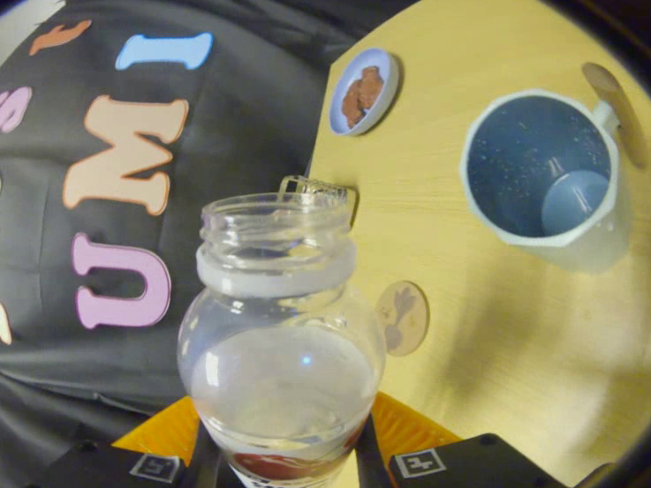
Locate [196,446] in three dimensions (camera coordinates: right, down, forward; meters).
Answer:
(-0.043, 0.079, 0.068)

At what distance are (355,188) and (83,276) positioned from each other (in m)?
0.701

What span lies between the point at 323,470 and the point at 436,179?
0.991ft

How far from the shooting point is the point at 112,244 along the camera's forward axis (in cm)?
57.9

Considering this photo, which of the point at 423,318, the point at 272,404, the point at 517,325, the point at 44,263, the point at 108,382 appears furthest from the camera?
the point at 108,382

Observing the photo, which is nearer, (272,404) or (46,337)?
(272,404)

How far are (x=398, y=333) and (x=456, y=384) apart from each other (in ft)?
0.294

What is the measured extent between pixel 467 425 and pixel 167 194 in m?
0.732

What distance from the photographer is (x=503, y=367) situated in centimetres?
14.6

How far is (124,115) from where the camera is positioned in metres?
0.531

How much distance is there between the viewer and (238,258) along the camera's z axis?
0.068 metres

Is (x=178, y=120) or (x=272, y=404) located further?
(x=178, y=120)

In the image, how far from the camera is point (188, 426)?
0.080 m

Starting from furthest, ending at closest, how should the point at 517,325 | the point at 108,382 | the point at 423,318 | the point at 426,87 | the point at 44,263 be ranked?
the point at 108,382 → the point at 44,263 → the point at 426,87 → the point at 423,318 → the point at 517,325

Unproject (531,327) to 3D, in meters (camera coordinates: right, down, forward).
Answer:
(0.132, 0.054, 0.141)

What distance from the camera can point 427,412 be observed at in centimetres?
18.3

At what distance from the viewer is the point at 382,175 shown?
0.405 m

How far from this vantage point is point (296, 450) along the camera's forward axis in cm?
6.7

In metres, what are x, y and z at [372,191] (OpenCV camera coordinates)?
(0.070, -0.089, 0.422)

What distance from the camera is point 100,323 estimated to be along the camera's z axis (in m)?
0.577

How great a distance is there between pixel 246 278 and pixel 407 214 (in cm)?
28.7

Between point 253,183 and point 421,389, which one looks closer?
point 421,389

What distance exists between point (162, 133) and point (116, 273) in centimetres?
42.2
